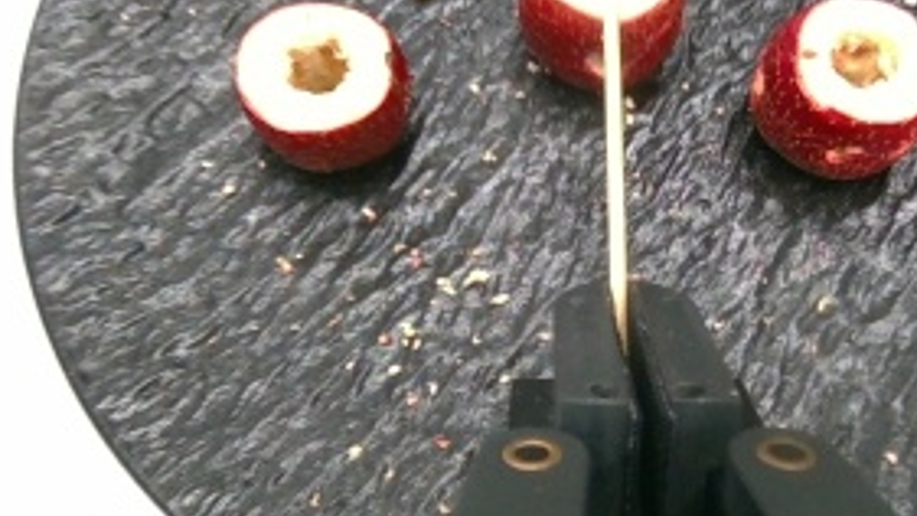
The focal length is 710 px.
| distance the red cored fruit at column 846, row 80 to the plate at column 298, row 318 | 4in. |
